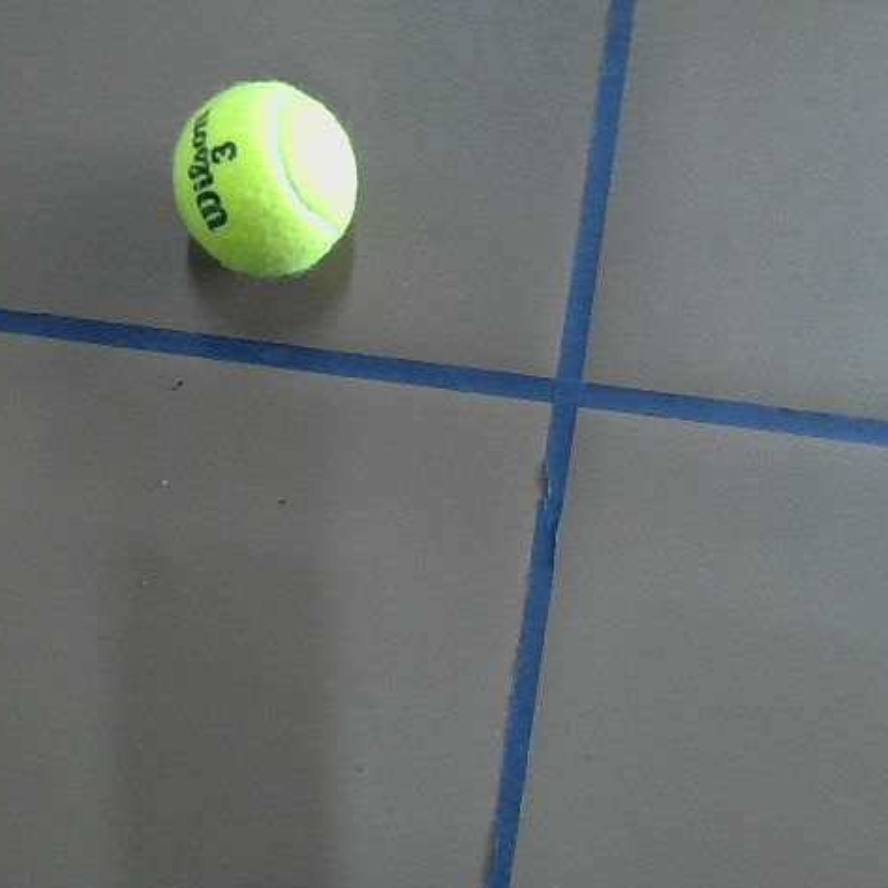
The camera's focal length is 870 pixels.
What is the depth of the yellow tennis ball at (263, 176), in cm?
29.6
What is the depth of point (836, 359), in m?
0.35
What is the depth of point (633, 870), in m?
0.36
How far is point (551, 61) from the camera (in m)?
0.35
